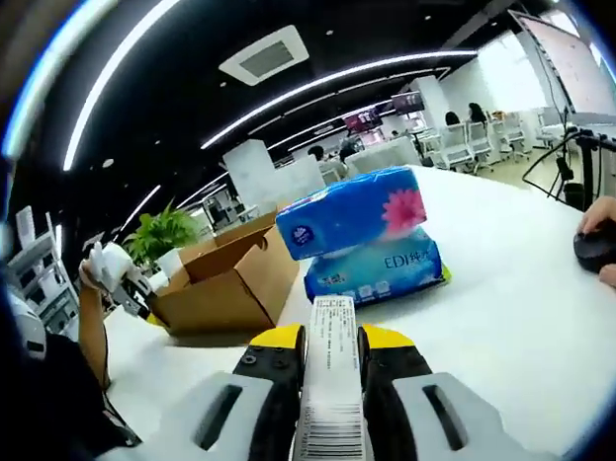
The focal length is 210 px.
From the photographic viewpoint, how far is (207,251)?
0.54 metres

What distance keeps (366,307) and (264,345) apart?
148 mm

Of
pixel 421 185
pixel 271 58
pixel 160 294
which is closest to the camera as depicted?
pixel 160 294

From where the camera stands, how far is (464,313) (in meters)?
0.13

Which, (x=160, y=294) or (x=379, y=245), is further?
(x=160, y=294)

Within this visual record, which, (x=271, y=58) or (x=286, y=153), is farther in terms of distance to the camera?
(x=286, y=153)

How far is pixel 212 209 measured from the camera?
16.258ft

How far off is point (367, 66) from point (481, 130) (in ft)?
7.83

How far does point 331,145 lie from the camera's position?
4700 millimetres

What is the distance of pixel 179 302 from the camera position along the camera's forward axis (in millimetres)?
261

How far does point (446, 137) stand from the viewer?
215.7cm

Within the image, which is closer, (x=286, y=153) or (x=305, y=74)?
(x=305, y=74)

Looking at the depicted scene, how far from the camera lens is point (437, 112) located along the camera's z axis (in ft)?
13.12

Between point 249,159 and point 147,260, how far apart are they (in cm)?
476.6

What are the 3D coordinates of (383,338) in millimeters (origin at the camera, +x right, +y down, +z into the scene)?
(35, 51, 84)

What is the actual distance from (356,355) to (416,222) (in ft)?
0.41

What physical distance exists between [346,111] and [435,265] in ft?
17.61

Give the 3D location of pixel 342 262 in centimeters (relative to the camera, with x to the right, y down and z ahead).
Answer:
(3.4, 3.1, 19.9)

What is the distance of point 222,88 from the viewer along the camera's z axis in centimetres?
229.4

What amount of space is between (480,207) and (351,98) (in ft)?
17.43

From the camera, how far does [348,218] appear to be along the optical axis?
0.18 meters

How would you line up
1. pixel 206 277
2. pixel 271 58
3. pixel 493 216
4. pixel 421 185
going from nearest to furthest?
pixel 493 216
pixel 206 277
pixel 421 185
pixel 271 58

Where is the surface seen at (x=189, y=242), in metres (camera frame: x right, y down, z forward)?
(-0.541, 0.052, 0.836)
